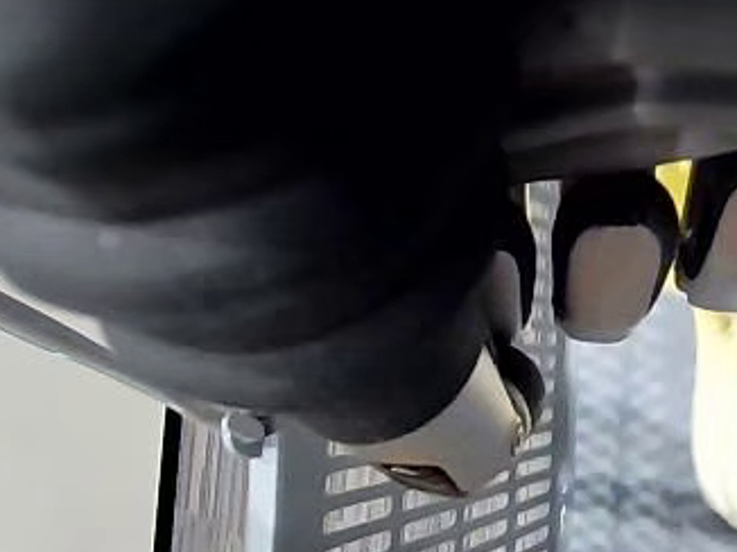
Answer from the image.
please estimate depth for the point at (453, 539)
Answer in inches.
11.9 inches
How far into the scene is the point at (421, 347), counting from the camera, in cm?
7.0 centimetres
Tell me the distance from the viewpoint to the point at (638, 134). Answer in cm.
6.9 centimetres
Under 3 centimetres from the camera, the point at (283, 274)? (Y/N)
N
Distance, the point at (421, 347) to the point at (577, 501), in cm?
30.8 centimetres
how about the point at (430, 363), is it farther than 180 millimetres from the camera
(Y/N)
N
